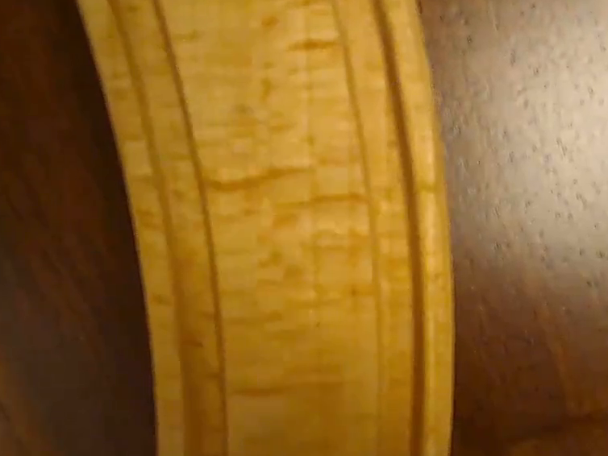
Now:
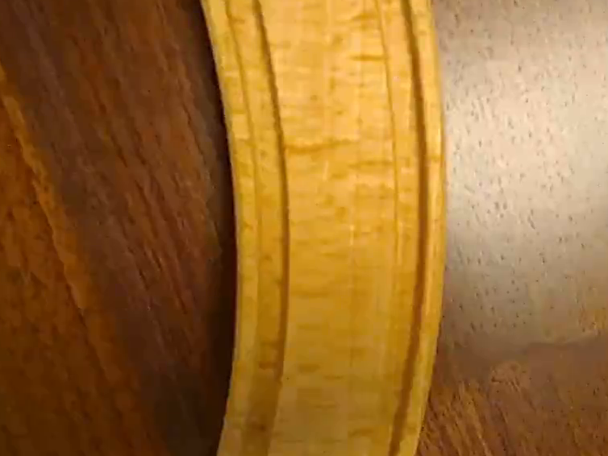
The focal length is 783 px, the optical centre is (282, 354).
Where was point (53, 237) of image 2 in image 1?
out of view
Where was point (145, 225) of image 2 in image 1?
[59, 297]
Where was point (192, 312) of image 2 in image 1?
[126, 397]
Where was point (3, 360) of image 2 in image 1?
out of view
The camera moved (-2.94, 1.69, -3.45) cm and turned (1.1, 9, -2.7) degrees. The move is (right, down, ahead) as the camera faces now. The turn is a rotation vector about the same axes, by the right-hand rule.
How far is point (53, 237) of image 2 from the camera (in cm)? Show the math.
In image 1: out of view, so can't triangulate
Estimated depth ~ 15.8 cm
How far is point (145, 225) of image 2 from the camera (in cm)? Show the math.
In image 1: (59, 297)
Lens distortion: small
With the camera's turn undone = (59, 297) rotated by (-1.1, -9, 2.7) degrees = (-78, 295)
Shift in x = -78 - 145 = -223 px
Pixels from centre = -78 - 282 = -360 px
Depth = (focal length * move right - pixels from centre * move ahead) / shift = (783 * (-2.94) - (-360) * (-3.45)) / (-223) = (-2302.02 - 1242) / (-223) = -3544.02 / (-223) = 15.9 cm
